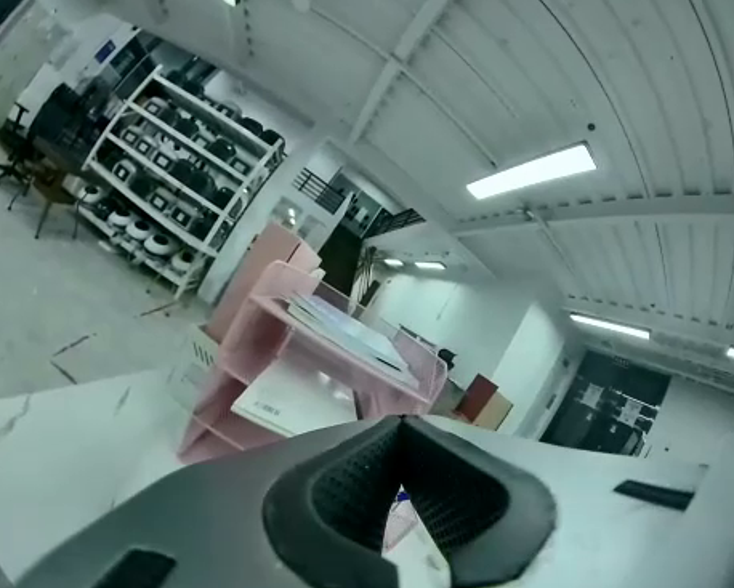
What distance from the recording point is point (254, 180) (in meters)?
2.50

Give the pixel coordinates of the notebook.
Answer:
(346, 332)

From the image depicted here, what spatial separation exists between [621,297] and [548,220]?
1.76 m

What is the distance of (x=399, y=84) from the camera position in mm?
1860

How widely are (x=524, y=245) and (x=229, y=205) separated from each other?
3601 millimetres

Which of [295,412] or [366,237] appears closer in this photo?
[295,412]

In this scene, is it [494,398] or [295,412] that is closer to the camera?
[295,412]

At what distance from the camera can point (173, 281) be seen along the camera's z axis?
2237 mm

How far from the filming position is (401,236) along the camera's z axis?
5.06m

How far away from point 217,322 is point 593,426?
18.486ft

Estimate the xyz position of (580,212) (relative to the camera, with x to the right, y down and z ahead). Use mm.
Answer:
(1931, -770, 1653)

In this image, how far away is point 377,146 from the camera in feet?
9.92

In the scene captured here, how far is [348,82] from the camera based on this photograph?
216.5 centimetres

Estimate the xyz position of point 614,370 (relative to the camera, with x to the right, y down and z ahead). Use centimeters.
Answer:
(464.2, 148.7, 308.8)

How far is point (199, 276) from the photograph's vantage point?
260.8cm

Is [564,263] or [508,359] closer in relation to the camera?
[564,263]

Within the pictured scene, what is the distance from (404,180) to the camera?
3.24m

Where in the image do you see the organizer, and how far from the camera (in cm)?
(250, 370), 28.0 cm

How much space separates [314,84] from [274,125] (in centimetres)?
128.7
